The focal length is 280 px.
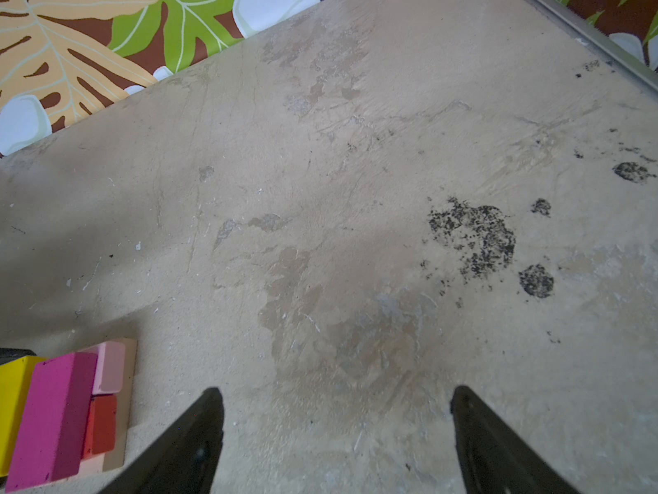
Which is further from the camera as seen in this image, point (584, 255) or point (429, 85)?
point (429, 85)

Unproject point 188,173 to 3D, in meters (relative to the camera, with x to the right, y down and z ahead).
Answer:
(-0.137, -0.067, 0.275)

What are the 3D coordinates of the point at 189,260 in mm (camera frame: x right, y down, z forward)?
(-115, 10, 233)

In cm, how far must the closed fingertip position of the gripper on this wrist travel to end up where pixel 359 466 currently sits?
8.4

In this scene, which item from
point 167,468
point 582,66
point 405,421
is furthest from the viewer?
point 582,66

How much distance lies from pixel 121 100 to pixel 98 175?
0.377 feet

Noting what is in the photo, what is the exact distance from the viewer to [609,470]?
0.413ft

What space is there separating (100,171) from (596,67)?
475mm

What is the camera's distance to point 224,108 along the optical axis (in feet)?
0.990

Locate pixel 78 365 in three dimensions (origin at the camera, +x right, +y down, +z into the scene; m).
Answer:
(-0.151, 0.067, 0.171)

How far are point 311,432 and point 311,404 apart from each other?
13mm

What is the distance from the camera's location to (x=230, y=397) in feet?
0.597

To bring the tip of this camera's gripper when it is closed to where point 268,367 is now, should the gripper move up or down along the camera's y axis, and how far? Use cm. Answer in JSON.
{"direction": "down", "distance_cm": 2.4}

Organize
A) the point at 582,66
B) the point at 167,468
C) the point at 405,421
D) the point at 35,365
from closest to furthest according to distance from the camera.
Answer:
the point at 167,468
the point at 405,421
the point at 35,365
the point at 582,66

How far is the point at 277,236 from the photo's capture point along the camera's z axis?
0.221 metres

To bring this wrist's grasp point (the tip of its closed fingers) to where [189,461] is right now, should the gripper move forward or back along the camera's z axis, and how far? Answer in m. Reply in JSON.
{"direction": "back", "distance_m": 0.018}

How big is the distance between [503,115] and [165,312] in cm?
30.0

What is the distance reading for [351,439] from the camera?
0.512ft

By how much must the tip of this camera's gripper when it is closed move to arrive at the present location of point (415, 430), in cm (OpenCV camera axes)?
(4.6, 4.3, 5.6)

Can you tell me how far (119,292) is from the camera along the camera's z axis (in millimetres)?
238

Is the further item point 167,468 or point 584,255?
point 584,255

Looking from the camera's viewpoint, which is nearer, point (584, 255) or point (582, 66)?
point (584, 255)

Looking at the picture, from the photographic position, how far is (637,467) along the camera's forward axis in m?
0.124

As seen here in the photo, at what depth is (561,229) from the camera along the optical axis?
6.72 inches

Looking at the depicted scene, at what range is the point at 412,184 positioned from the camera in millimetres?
209

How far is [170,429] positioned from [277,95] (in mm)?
288

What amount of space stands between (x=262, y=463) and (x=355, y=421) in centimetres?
5.9
